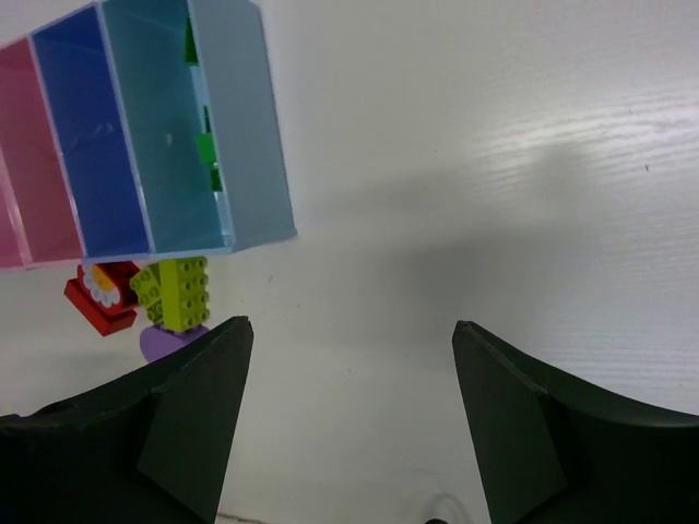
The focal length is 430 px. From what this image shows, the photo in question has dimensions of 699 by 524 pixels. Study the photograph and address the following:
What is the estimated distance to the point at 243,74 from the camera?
0.917 ft

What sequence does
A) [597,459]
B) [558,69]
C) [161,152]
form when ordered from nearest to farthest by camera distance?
1. [597,459]
2. [558,69]
3. [161,152]

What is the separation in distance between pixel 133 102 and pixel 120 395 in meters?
0.267

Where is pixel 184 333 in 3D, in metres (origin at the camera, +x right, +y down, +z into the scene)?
(-0.150, 0.057, 0.370)

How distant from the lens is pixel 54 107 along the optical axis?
0.310 m

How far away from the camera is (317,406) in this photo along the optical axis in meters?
0.355

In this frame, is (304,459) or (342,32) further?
(304,459)

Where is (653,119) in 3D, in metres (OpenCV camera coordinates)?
(0.155, -0.077, 0.222)

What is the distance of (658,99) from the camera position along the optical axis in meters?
0.220

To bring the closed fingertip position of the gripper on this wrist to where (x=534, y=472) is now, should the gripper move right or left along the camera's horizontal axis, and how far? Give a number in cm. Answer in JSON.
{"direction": "right", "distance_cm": 3.7}

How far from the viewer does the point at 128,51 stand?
0.283 m

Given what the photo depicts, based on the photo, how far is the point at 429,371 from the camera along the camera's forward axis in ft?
1.003

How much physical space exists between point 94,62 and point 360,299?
283mm

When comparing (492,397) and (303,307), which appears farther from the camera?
(303,307)

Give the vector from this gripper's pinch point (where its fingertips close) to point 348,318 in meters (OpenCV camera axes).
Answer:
(-0.004, 0.017, 0.175)

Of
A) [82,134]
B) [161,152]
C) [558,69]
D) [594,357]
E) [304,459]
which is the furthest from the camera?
[304,459]

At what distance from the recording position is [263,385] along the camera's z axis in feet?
1.226

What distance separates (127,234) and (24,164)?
0.343 ft

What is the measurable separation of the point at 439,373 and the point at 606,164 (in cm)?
16.9

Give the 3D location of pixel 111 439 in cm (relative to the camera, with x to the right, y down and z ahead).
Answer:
(-3.8, 2.6, 6.5)

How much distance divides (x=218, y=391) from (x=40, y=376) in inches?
21.57

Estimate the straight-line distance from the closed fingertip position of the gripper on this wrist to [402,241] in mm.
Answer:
154

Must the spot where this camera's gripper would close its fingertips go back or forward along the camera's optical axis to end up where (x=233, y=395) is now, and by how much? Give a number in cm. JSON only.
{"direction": "back", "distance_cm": 2.1}

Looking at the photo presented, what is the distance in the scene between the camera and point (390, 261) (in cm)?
30.1

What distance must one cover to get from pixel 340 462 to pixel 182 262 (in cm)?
21.0

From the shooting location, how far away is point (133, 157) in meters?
0.284
